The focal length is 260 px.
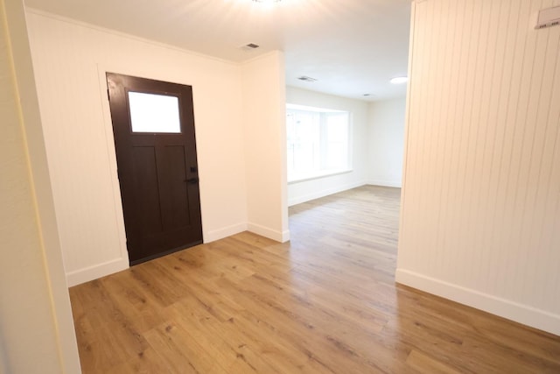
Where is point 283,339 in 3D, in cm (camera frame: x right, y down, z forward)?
(3, 111, 190)

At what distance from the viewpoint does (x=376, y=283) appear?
2.61m

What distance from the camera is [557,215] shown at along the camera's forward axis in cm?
181

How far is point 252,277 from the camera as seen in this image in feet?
9.11

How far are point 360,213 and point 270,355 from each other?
3.76 m

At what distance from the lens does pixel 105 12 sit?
7.58 ft

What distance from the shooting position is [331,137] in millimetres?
7656

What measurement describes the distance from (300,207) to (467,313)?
3853 millimetres

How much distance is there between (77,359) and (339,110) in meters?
7.07

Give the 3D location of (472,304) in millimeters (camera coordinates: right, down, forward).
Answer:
(1614, 985, 2191)

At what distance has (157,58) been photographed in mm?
3035

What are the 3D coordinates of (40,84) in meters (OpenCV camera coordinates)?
(-2.14, -0.92, 2.33)

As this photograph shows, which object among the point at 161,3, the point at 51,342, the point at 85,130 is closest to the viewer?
the point at 51,342

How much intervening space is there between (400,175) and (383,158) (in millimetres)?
703

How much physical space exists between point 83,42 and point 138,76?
533 mm

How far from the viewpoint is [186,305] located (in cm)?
232

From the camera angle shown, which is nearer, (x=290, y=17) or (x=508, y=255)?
(x=508, y=255)

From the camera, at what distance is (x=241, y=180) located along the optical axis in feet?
13.3

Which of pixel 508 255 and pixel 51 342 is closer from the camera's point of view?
pixel 51 342

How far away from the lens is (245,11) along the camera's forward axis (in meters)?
2.34

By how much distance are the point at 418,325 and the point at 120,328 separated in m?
2.32

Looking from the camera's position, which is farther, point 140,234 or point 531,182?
point 140,234

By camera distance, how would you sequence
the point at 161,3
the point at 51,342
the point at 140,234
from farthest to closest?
the point at 140,234
the point at 161,3
the point at 51,342
